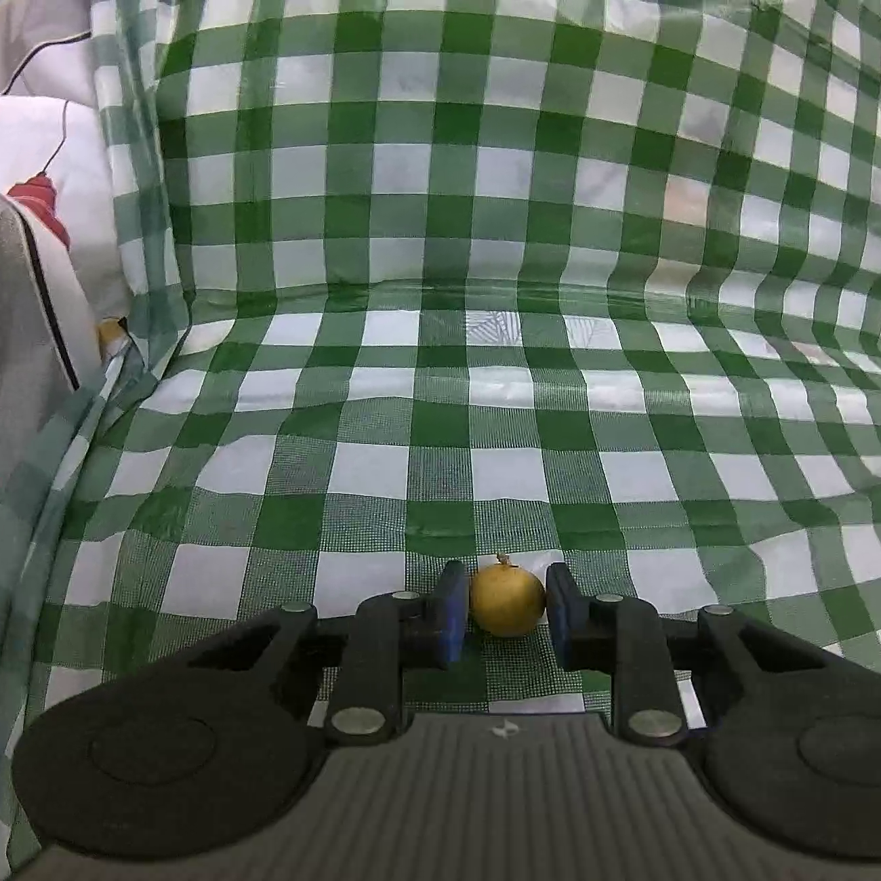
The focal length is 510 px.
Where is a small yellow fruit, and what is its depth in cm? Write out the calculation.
Position in the image: (506, 594)
Edges: (483, 629), (526, 570)
Apparent size = sqrt((526 - 483)^2 + (629 - 570)^2) = 73 px
Physical size ≈ 2.1 cm
Depth = focal length * physical size / apparent size = 510 * 2.1 / 73 = 14.7 cm
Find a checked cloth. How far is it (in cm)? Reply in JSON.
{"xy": [690, 304], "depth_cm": 33.7}
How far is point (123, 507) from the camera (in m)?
0.174
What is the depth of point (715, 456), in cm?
24.8
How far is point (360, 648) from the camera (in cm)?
7.8
